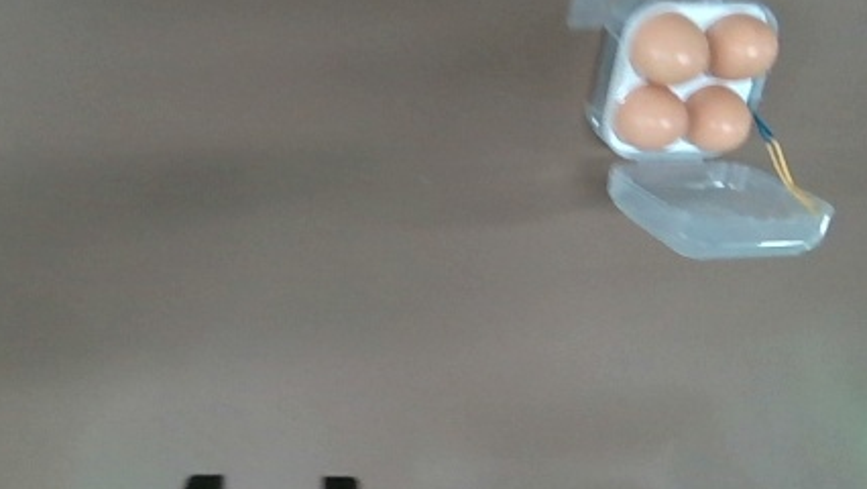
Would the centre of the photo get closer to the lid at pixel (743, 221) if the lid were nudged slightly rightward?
no
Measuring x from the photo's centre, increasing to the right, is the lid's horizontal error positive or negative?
positive
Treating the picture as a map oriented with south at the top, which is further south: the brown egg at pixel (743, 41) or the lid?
the brown egg
